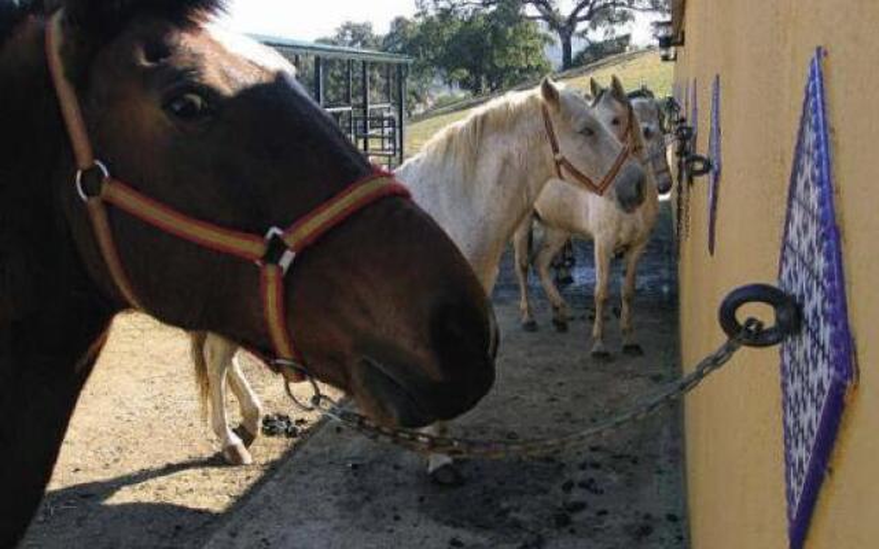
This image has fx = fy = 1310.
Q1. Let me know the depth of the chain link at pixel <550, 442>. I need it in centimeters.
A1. The depth is 198.8 centimeters.

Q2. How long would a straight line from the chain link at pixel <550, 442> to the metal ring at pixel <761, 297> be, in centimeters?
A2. My estimate is 46.7 centimeters.

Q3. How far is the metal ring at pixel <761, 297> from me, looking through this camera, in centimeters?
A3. Close to 165.8 centimeters.

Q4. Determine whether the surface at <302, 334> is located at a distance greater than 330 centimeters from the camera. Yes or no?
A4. no

